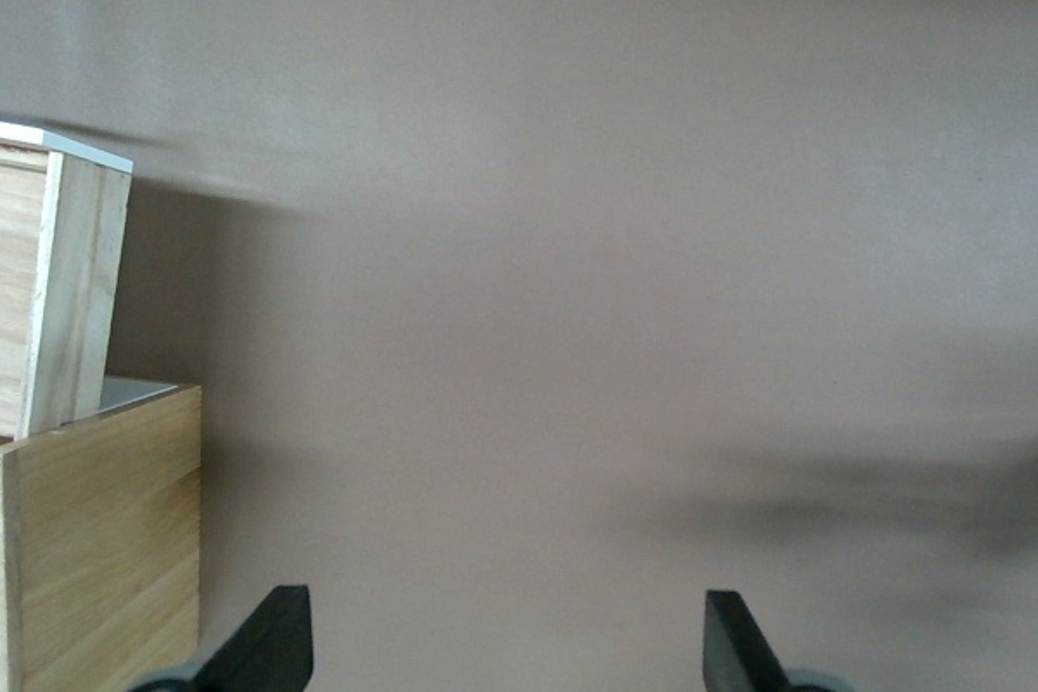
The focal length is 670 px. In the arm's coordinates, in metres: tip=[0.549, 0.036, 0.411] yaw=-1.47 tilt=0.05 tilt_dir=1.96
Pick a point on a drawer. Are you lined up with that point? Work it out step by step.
Drawer: pixel (61, 272)
Where the gripper would land: (562, 368)
Gap right in the picture ≈ -0.308 m
Gap up in the picture ≈ 0.086 m
Picture right, in the arm's axes = (cos(yaw), sin(yaw)) = (cos(-1.47), sin(-1.47)) = (0.101, -0.995)
Picture up, in the arm's axes = (-sin(yaw), cos(yaw)) = (0.995, 0.101)
Move = gap right * picture right + gap up * picture up = -0.308 * (0.101, -0.995) + 0.086 * (0.995, 0.101) = (0.054, 0.315) m
Goal = tip + move = (0.549, 0.036) + (0.054, 0.315) = (0.603, 0.351) m
Distance to move = sqrt(0.054^2 + 0.315^2) = 0.320 m
Lined up (within 0.02 m)? 0.320 >= 0.02, so no
